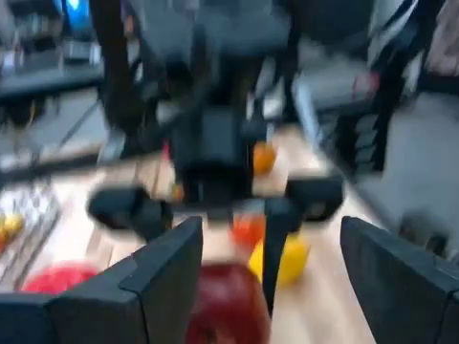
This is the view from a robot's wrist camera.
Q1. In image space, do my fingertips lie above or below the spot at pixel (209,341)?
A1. above

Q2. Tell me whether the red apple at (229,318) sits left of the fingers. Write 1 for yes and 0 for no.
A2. 1

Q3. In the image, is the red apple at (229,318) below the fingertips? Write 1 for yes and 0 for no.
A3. 1

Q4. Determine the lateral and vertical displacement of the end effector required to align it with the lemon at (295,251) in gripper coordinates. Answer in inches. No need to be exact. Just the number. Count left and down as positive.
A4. [-2, 6]

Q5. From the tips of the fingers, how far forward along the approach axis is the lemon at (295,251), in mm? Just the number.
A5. 195

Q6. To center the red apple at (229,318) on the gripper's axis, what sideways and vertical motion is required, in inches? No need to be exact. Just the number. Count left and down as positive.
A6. [1, 3]

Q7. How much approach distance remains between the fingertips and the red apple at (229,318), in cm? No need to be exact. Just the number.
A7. 4

